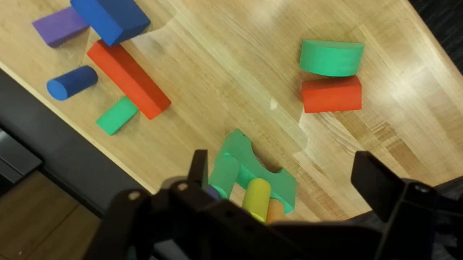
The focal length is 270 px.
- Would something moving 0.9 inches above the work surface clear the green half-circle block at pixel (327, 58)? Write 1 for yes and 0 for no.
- 0
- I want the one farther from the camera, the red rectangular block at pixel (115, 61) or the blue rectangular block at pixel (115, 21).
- the red rectangular block
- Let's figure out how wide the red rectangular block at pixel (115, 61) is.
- approx. 2.0 inches
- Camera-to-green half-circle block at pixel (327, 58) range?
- approx. 13.4 inches
